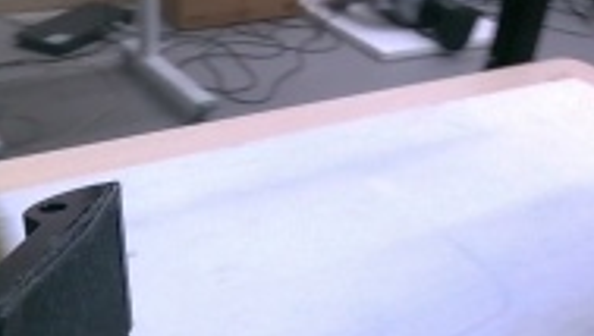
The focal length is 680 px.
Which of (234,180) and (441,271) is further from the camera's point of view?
(234,180)

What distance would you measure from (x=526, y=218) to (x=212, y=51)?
6.646 ft

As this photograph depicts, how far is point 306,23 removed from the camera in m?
2.737

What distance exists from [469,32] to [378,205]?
2198 millimetres

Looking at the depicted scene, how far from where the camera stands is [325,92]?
218.9cm

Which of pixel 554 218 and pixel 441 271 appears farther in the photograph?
pixel 554 218

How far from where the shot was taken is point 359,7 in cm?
278.2

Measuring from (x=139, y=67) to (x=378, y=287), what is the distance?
1.850 metres

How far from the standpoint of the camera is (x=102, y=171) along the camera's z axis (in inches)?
18.66

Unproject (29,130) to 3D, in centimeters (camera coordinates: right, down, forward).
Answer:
(-69.9, -9.8, 180.2)

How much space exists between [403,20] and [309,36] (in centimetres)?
37.5

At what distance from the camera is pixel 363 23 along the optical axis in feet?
8.785

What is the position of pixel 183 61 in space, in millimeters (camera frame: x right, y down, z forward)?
(-376, -355, 2297)

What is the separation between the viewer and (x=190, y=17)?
2.517 m

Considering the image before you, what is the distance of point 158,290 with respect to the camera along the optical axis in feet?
1.218

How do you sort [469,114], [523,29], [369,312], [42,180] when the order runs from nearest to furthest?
[369,312], [42,180], [469,114], [523,29]

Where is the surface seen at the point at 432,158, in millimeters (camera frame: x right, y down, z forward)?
(105, -7, 527)

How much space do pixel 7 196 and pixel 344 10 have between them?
2451 millimetres

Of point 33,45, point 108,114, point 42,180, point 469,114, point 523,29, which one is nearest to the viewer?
point 42,180

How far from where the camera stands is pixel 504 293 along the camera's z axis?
395 mm

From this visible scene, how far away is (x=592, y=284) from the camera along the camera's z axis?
411 mm

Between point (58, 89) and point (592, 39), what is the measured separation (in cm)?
215.9

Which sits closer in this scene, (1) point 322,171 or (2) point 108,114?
(1) point 322,171
